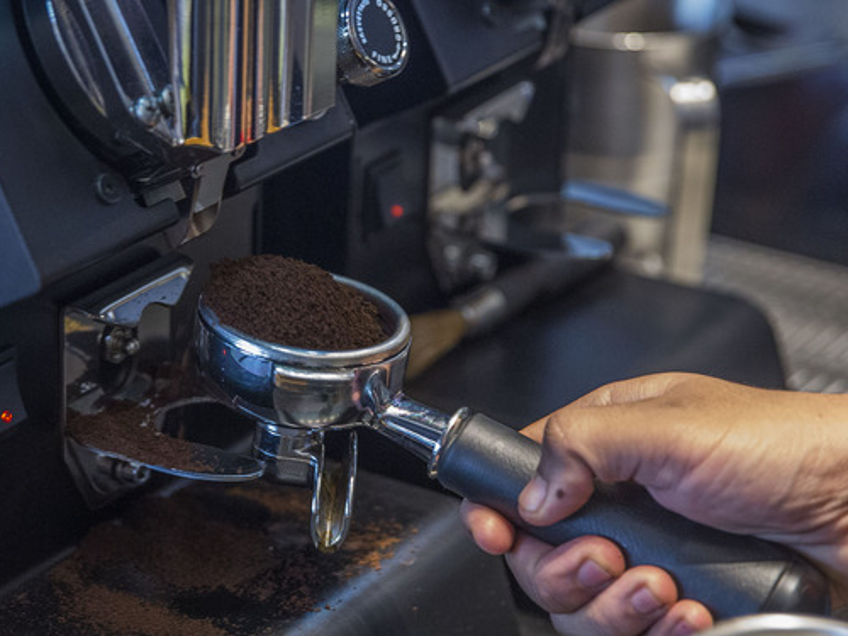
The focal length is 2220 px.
What's the range from the camera to the portafilter handle at <606, 514>?
a) 32 centimetres
b) 16 centimetres
c) 8 centimetres
d) 66 centimetres
d)
What's the range from the camera to the spot at <565, 480>?
a) 65 centimetres
b) 39 centimetres
a)
What's the range from the camera to the spot at <489, 289>?
a) 88 centimetres
b) 30 centimetres
c) 52 centimetres
d) 150 centimetres
a)
What's the range from the camera to the spot at <58, 131>?
a) 104 centimetres
b) 62 centimetres
b)
What's the range from the camera to the spot at <170, 608>?
a) 69 centimetres
b) 32 centimetres
c) 47 centimetres
a)
